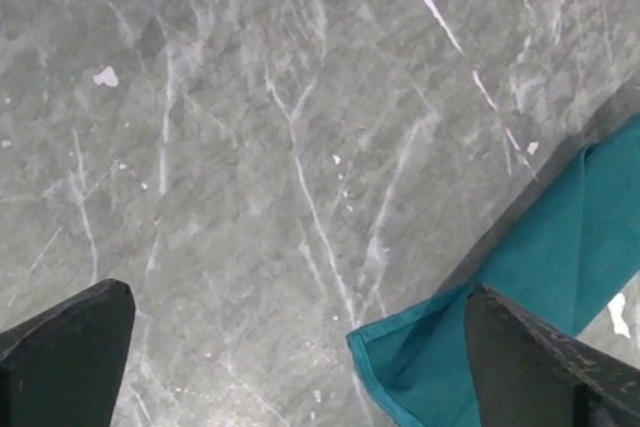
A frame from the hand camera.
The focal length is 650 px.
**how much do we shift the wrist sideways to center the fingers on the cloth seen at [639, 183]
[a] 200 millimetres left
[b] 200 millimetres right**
b

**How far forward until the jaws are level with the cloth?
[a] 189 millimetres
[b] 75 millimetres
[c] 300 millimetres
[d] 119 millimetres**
a

